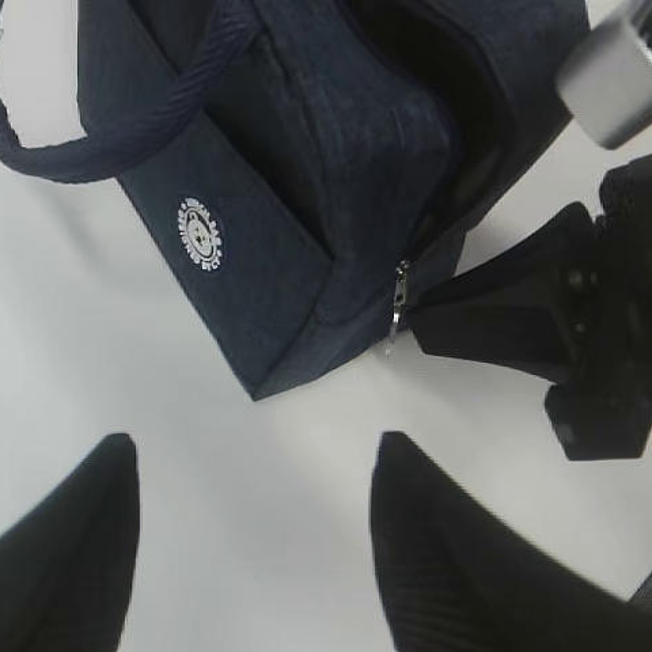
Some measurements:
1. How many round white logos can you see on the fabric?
There is one round white logo.
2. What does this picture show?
A black gripper reaching in from the right to the zipper pull of a dark navy bag on a white surface, with two dark fingers at the bottom edge.
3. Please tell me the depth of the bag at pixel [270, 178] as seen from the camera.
Seen from the camera, the bag at pixel [270, 178] lies at a depth of 21.0 cm.
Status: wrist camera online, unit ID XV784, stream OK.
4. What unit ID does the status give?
XV784
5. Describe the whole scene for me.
A dark navy fabric bag with a rope-like handle and a round white logo sits on a plain white surface. A black gripper with a silvery part comes in from the right, its tip right by the bag's zipper pull. Two more dark fingers stick up from the bottom edge of the view.
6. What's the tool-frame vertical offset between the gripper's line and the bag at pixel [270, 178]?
The tool-frame vertical offset from the gripper line to the bag at pixel [270, 178] comes out to 3.7 cm up.
